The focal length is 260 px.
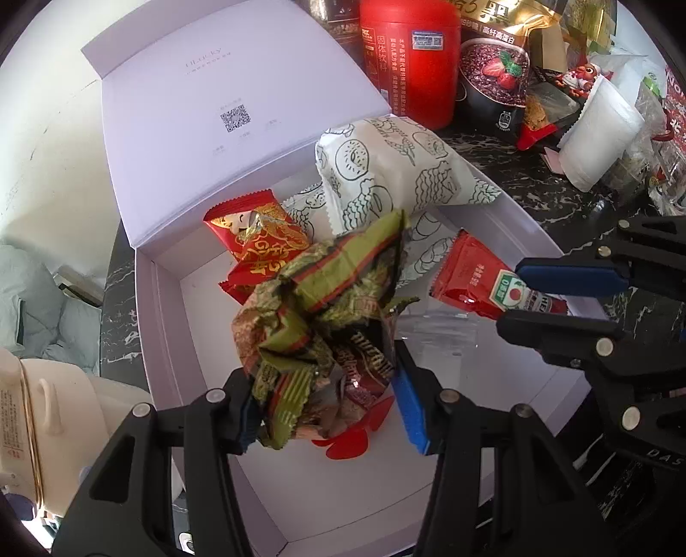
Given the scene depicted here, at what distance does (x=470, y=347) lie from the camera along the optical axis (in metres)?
0.14

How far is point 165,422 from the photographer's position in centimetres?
6.2

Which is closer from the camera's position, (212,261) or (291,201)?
(291,201)

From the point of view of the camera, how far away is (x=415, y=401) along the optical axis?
77 mm

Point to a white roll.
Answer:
(600,133)

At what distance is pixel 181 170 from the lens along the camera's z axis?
0.15 m

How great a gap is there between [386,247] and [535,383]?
144 mm

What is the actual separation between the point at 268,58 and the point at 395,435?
11.42 inches

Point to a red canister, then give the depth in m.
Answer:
[407,56], 0.170 m

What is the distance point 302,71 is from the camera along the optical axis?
16.5cm

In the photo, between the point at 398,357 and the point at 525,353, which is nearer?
the point at 398,357

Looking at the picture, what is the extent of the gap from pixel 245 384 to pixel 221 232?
0.324 feet

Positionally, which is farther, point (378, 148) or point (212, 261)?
point (212, 261)

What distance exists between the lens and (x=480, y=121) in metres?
0.24

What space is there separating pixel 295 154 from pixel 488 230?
142 millimetres

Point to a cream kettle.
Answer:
[47, 433]

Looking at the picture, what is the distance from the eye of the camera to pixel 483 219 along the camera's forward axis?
153 mm

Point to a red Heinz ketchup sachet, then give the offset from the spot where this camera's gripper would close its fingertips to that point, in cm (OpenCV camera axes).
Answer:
[493, 287], offset (7.1, -2.9, -2.8)

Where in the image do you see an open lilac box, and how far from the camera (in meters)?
[163, 326], 0.144 meters

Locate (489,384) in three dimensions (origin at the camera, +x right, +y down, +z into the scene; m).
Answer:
(0.094, 0.067, 0.130)

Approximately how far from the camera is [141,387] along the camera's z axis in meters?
0.16

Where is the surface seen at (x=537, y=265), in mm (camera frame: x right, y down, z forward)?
(92, -4, 93)
